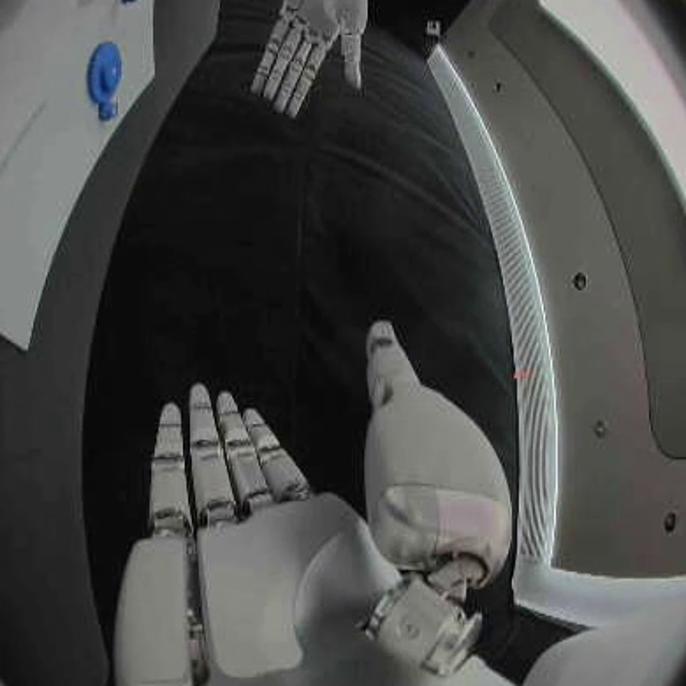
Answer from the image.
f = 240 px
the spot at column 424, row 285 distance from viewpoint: 953 mm
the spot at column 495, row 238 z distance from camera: 1405 mm
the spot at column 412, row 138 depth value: 1300 mm
